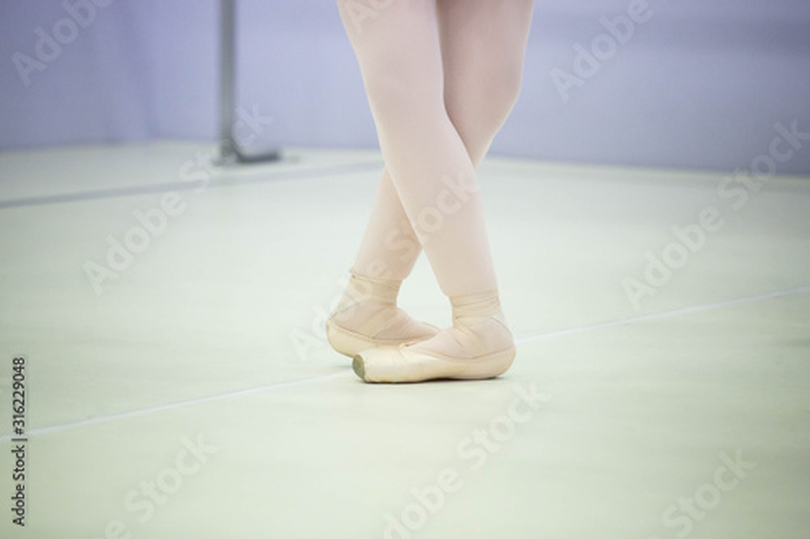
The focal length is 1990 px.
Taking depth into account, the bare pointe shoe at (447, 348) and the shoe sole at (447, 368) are 0.03 m apart.
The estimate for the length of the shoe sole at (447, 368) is 0.20 m.
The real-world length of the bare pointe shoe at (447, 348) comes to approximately 0.21 m.
